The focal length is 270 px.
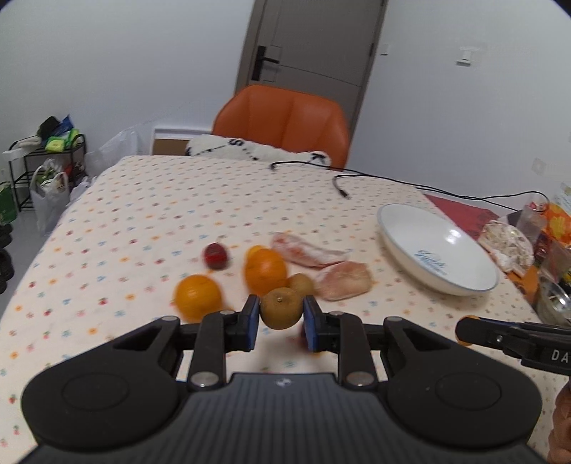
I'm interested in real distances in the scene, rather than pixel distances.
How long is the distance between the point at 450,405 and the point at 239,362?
15.7 cm

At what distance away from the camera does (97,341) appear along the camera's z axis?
15.2 cm

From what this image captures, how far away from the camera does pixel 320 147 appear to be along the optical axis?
870 millimetres

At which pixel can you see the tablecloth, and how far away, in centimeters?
(142,213), 30.0 centimeters

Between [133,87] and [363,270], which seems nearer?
[363,270]

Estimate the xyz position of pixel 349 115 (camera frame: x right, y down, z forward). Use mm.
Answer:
(464, -876, 1702)

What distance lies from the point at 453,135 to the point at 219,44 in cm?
138.1

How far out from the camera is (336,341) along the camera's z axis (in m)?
0.101

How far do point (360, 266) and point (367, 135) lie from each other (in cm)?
160.3

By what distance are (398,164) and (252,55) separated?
1.084m

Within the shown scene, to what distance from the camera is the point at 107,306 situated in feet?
0.591

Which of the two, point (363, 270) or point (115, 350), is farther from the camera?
point (363, 270)

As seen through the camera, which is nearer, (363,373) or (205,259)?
(363,373)

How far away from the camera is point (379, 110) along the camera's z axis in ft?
4.841

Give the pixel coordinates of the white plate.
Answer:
(403,243)

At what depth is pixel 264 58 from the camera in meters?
1.359

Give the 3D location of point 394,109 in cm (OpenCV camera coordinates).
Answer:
(65.6, -76.5, 133.7)

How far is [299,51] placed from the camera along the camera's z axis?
1.375 m

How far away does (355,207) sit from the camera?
1.466 ft

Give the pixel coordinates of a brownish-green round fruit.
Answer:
(280,307)
